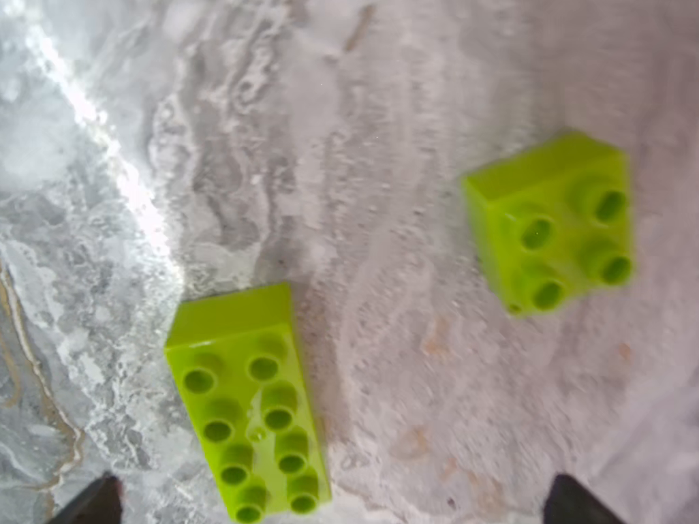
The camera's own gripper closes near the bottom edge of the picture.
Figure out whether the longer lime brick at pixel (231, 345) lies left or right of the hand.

The longer lime brick at pixel (231, 345)? left.

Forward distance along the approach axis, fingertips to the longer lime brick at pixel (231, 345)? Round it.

1 in forward.

